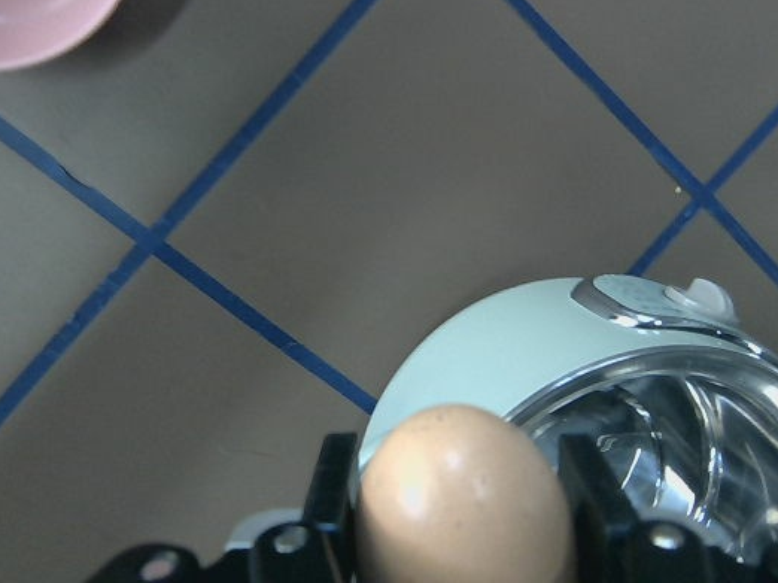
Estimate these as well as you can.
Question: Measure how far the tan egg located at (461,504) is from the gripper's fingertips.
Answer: Around 2.9 cm to the tan egg located at (461,504).

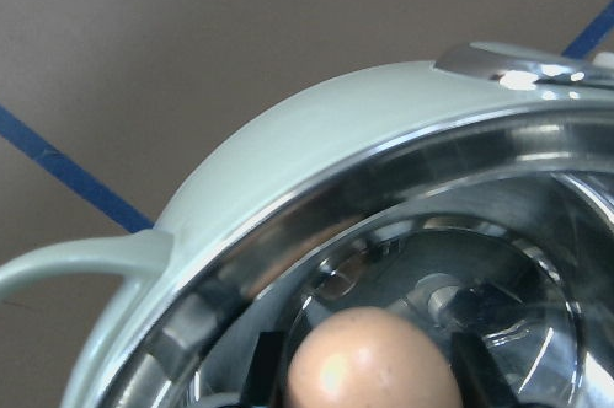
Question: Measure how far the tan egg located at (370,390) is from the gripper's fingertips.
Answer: Around 3.2 cm to the tan egg located at (370,390).

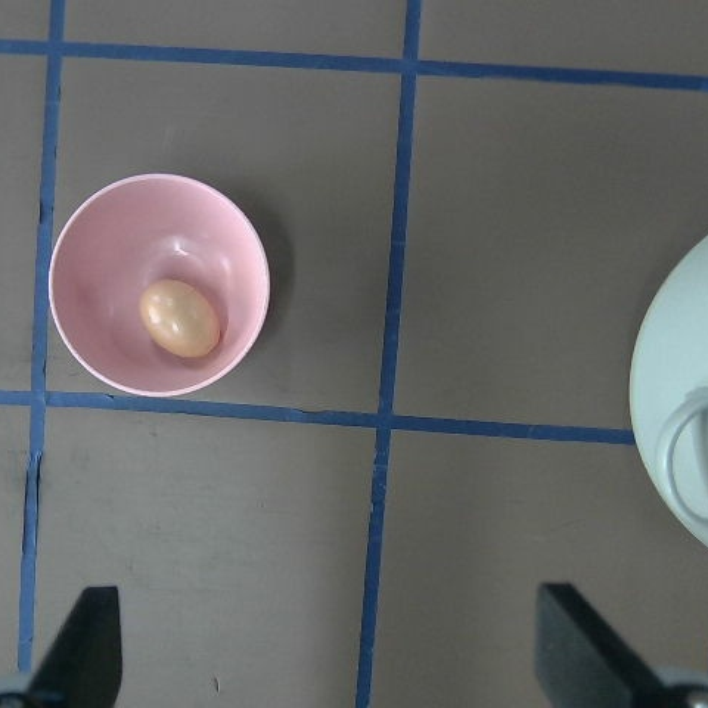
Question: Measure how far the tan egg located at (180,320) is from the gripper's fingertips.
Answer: Around 28.8 cm to the tan egg located at (180,320).

